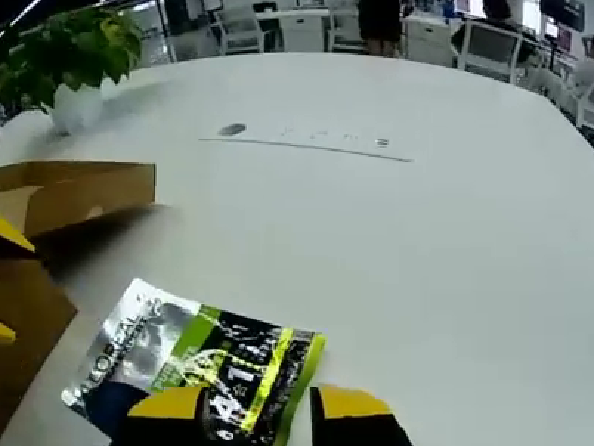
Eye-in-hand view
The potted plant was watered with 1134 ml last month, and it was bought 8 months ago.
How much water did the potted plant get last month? 1134 ml
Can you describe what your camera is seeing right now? I'm looking across a large white table, with my yellow-tipped gripper at the bottom of the view. A shiny green, black and silver packet lies in front of me, with a brown cardboard box to the left and a leafy plant in a white pot behind it. White chairs and other office furniture are visible in the background.
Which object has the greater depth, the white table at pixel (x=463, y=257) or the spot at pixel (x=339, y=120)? Farther: the spot at pixel (x=339, y=120)
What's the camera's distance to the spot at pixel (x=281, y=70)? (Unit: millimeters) 700 mm or so.
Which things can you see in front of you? I can see a shiny packet, a cardboard box, a potted plant, a white table and some white chairs.
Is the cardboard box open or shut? The cardboard box is open.
